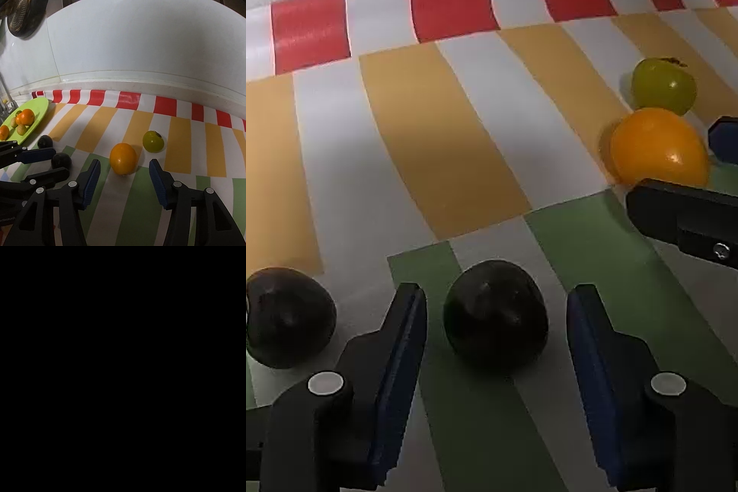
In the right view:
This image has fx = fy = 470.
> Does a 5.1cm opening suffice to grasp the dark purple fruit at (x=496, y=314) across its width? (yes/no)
Yes
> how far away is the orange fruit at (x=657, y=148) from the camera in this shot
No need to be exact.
15cm
